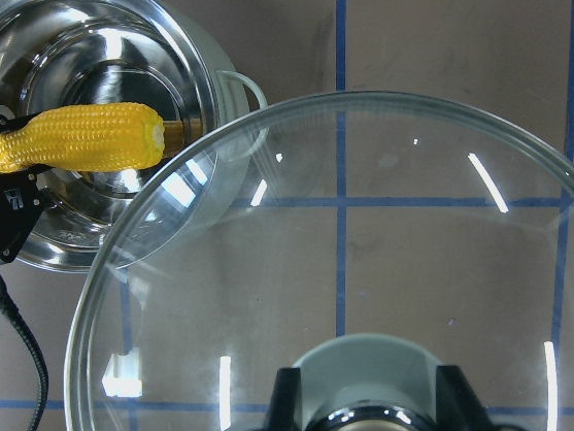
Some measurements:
Which of the two, the corn or the lid at (408, 217), is closer to the fingers of the gripper?
Answer: The corn.
